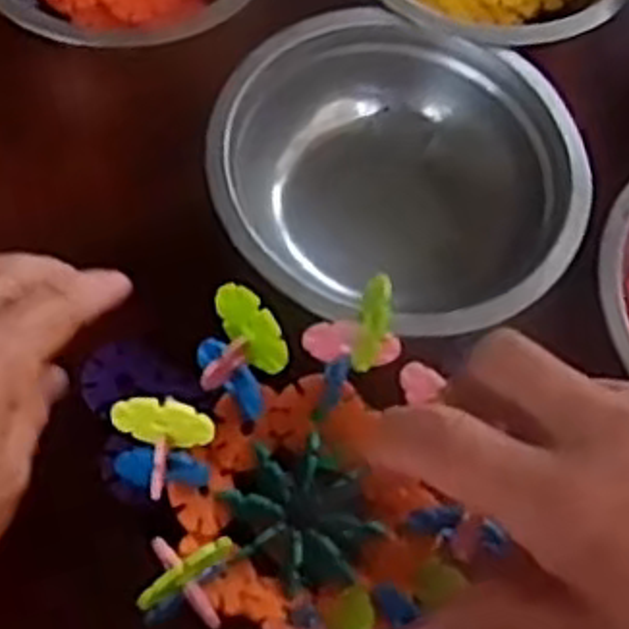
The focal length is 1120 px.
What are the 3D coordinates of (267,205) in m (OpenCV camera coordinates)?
(-0.020, -0.044, 0.452)

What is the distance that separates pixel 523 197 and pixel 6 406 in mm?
228

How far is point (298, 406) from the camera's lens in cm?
40.2

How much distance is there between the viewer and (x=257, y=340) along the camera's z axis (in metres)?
0.353

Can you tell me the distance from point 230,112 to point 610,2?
176 mm

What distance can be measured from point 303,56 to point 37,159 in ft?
0.400

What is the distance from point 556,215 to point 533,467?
0.184 m

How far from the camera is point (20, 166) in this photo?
46.7cm

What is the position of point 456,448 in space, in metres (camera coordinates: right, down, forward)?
(0.035, 0.034, 0.289)

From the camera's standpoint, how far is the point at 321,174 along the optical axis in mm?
473

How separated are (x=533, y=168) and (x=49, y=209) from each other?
19.9cm

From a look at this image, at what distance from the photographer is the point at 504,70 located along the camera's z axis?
18.07 inches

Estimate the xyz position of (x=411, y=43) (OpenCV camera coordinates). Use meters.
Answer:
(0.040, -0.112, 0.463)

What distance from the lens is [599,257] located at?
0.432 m

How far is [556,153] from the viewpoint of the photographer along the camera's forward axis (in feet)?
1.478

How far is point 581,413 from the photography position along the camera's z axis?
28.3 cm

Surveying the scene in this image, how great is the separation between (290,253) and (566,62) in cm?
15.9

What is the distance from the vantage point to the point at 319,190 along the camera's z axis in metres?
0.472
